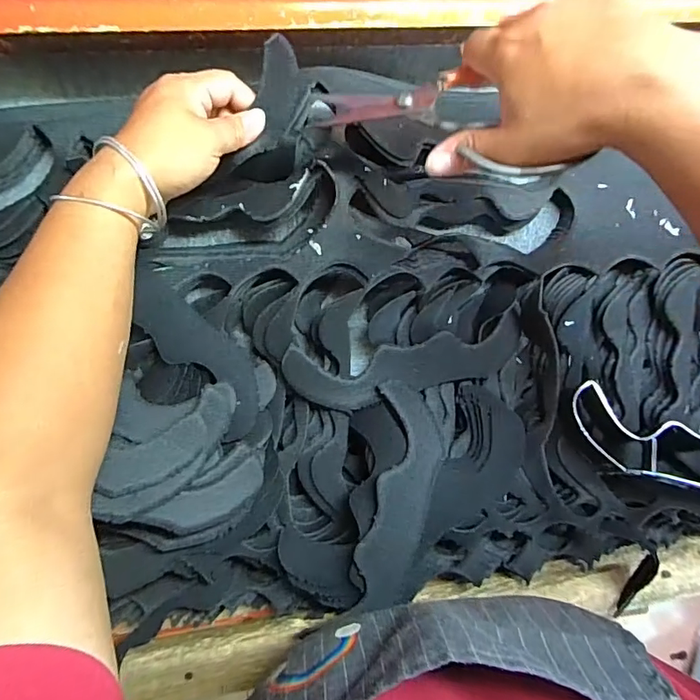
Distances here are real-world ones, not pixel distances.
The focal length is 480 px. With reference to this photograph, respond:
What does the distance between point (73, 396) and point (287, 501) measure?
0.614 ft

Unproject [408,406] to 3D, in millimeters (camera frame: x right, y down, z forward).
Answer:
(49, 47, 402)

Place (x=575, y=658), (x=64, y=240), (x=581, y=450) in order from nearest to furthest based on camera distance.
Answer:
(x=575, y=658), (x=64, y=240), (x=581, y=450)

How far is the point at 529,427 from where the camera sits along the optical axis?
0.443 metres

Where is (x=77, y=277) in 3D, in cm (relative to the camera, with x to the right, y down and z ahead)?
(-16.1, -4.3, 28.3)

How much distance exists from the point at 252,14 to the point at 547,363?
14.91 inches

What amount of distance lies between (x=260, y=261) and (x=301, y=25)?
183 mm

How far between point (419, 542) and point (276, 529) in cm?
11.4

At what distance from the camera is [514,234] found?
1.543ft

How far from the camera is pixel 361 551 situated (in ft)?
1.182

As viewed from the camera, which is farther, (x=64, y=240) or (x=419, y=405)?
(x=419, y=405)

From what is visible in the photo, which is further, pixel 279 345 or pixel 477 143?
pixel 279 345

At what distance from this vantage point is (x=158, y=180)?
0.315m

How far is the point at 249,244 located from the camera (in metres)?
0.436

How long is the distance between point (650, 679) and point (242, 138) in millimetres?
407

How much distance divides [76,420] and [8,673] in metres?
0.121

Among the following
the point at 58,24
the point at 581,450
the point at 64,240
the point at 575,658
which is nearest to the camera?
the point at 575,658

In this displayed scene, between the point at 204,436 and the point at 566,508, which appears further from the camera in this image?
the point at 566,508

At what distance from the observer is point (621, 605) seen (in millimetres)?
414

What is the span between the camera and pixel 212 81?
33.7 centimetres

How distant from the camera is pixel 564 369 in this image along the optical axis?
0.443 metres

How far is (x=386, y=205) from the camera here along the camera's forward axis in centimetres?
41.3

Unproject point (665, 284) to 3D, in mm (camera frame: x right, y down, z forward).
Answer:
(298, -62, 453)
